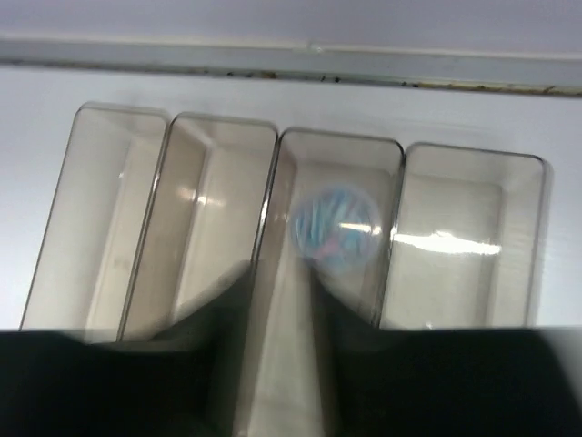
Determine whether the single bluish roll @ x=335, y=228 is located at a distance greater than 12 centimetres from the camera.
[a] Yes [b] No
a

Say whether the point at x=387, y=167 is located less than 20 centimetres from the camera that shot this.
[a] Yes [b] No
b

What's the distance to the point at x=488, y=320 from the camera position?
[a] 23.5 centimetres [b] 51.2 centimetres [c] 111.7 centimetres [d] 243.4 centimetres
a

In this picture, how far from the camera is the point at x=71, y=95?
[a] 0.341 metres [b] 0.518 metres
a

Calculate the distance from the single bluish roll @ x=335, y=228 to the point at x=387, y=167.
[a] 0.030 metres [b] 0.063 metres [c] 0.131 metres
b

